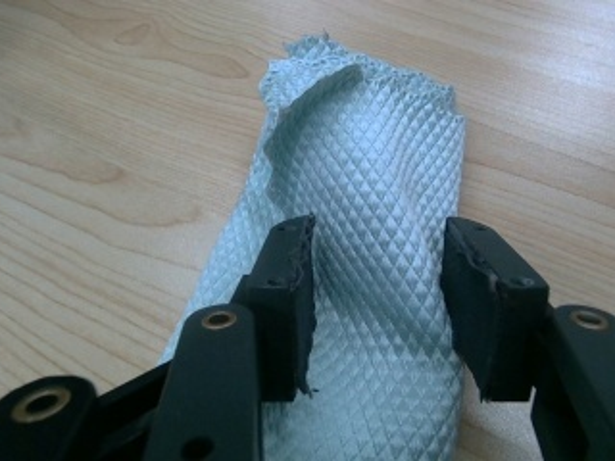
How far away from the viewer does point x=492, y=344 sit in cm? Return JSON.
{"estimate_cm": 6.7}
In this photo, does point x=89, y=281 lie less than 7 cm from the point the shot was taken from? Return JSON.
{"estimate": false}
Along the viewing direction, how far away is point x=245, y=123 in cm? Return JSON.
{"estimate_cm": 14.7}
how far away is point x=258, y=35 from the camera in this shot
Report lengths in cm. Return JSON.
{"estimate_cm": 16.8}
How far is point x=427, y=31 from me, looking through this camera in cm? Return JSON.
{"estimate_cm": 15.7}
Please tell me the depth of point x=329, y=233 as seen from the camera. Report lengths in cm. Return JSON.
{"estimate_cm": 9.4}
